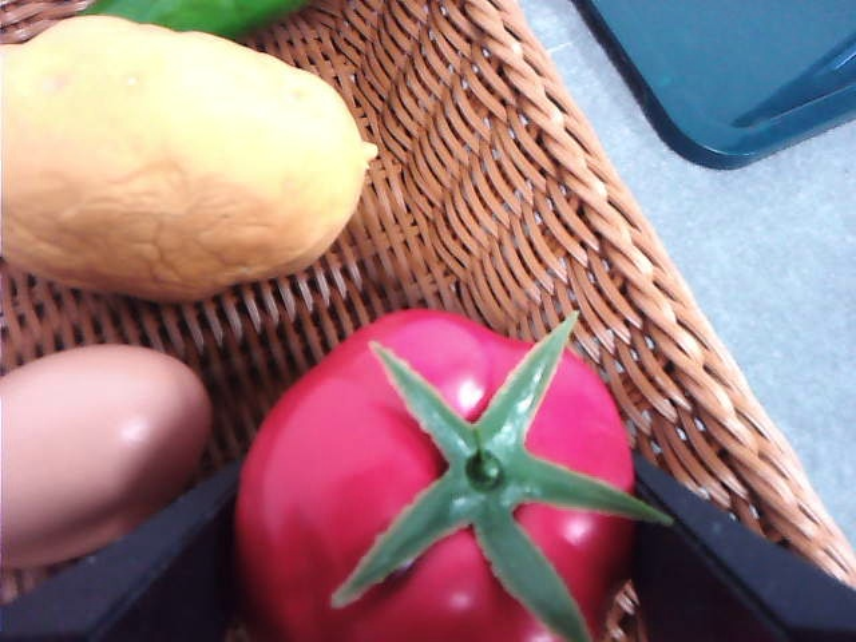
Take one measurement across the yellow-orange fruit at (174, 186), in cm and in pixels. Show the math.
Physical size ≈ 6.3 cm
Opposite edges: (155, 300), (200, 32)
Size in pixels = √((200 − 155)² + (300 − 32)²) = 272 px
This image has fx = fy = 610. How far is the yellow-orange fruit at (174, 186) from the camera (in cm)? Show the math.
Distance = focal length × physical size ÷ size in pixels = 610 × 6.3 ÷ 272 = 14.1 cm
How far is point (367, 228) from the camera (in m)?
0.191
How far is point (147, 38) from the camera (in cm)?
13.6
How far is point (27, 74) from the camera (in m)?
0.130
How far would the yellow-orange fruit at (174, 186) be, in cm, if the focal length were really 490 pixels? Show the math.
Distance = focal length × physical size ÷ size in pixels = 490 × 6.3 ÷ 272 = 11.3 cm
